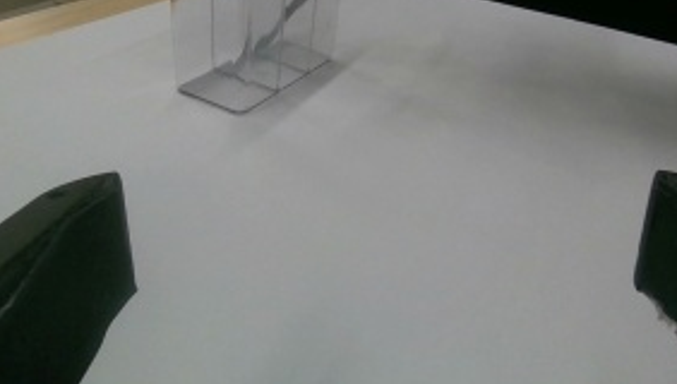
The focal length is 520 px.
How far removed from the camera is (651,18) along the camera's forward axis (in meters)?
0.74

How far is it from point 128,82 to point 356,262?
0.724 ft

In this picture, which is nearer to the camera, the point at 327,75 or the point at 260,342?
the point at 260,342

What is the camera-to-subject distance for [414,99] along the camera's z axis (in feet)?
1.28

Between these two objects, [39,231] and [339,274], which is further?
[339,274]

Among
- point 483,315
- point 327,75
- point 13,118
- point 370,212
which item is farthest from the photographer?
point 327,75

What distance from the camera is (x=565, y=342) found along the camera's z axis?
0.736ft

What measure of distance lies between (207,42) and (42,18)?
264 millimetres

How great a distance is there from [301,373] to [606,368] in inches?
4.88

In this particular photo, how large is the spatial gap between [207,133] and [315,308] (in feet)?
0.48

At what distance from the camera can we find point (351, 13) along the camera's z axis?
530mm

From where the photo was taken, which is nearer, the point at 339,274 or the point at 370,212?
the point at 339,274

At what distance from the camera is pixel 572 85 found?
44.5cm

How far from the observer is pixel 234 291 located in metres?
0.23

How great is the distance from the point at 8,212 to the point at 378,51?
0.32 metres

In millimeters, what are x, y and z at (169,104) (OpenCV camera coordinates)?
(-113, -58, 342)

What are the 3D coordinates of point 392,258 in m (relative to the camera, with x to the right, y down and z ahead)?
(0.026, 0.031, 0.252)

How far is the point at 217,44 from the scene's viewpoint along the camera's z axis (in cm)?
32.2

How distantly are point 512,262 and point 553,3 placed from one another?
27.16 inches

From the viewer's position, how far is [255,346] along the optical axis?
0.671 ft

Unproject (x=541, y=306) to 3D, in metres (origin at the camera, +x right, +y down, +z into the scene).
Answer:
(0.091, 0.051, 0.239)

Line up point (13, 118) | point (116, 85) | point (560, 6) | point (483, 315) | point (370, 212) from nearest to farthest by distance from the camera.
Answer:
point (483, 315), point (370, 212), point (13, 118), point (116, 85), point (560, 6)

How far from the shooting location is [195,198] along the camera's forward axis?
27.0 cm
